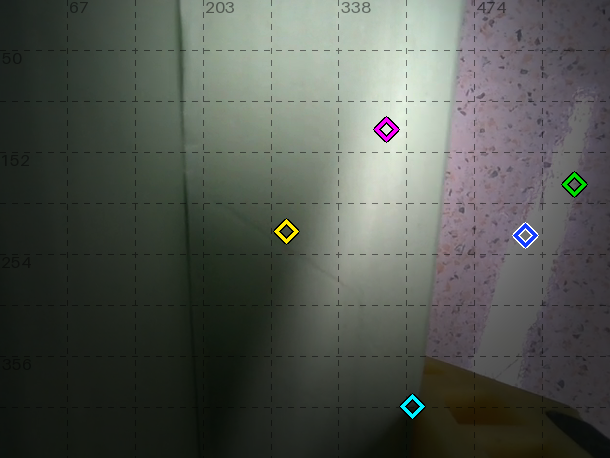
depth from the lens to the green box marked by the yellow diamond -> 56 millimetres
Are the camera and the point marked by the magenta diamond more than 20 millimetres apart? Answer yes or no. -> yes
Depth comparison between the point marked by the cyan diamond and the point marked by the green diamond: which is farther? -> the point marked by the green diamond
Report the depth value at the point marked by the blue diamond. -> 182 millimetres
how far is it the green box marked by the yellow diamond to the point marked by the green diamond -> 181 millimetres
